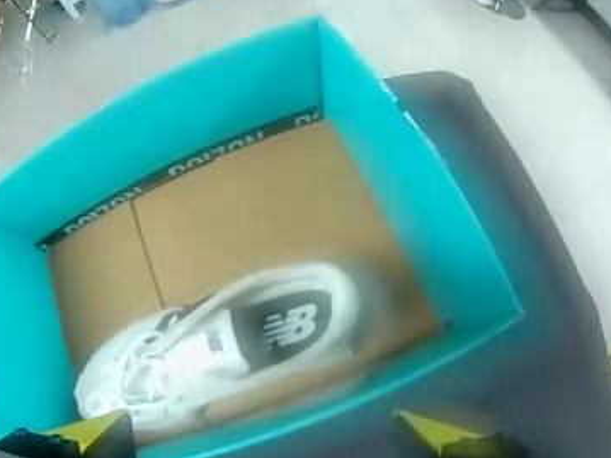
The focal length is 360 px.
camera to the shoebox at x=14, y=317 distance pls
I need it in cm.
27.0 cm

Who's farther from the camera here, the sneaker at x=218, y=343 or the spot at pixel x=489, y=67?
The spot at pixel x=489, y=67

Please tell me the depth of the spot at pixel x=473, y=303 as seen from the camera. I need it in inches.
9.7 in

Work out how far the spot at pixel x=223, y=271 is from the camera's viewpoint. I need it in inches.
14.1 in

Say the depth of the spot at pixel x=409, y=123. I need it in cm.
23.6 cm

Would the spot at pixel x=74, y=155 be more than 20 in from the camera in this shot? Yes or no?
No

